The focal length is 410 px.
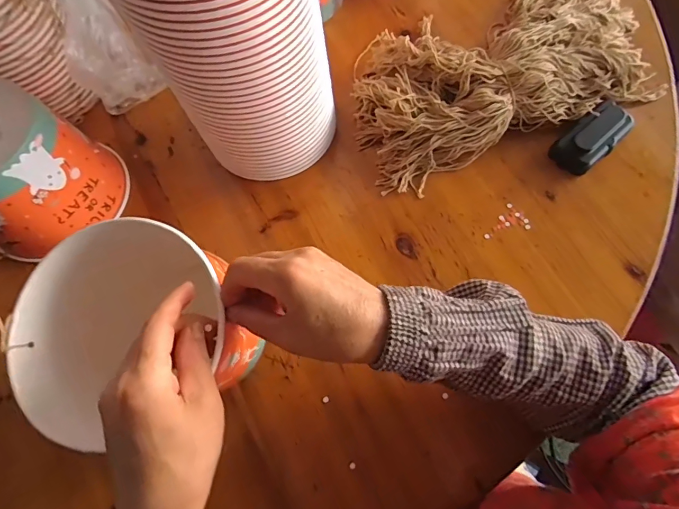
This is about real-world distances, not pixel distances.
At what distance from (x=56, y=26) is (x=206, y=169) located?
0.767ft

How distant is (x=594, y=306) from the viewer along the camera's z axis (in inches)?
16.22

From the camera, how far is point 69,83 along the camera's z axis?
522 mm

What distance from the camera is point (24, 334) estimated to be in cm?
32.5

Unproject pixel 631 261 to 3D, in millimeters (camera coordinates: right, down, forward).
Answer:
(316, 7, 422)

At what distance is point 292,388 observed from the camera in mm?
418

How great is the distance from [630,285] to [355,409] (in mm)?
312

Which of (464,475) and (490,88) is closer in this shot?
(464,475)

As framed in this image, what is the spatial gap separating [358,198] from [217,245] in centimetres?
17.2

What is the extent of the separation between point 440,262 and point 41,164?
1.348 ft

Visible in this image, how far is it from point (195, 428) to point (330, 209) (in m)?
0.29

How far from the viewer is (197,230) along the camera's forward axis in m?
0.48

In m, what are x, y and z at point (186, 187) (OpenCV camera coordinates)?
(-0.188, -0.084, 0.506)

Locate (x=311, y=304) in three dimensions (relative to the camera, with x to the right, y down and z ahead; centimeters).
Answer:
(-1.6, 3.0, 25.4)

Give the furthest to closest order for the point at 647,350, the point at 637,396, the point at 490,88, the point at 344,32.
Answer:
1. the point at 344,32
2. the point at 490,88
3. the point at 647,350
4. the point at 637,396

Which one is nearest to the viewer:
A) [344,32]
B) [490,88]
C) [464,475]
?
[464,475]

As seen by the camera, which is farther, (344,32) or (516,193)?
(344,32)

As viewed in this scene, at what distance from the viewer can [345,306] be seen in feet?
0.85

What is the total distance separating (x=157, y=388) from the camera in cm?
23.3

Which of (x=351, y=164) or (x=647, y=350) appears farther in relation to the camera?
(x=351, y=164)

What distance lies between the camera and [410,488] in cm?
38.3

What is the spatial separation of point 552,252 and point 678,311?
1.438ft

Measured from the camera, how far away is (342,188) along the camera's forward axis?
48.6cm
